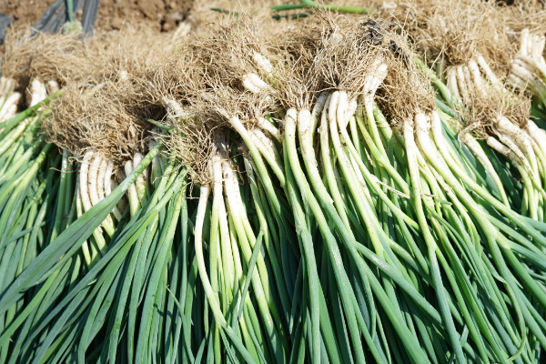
**Question:** Estimate how far from the lens the white onion stalk at (x=423, y=220) is. (Unit: cm) No need to be exact.
**Answer:** ~75 centimetres.

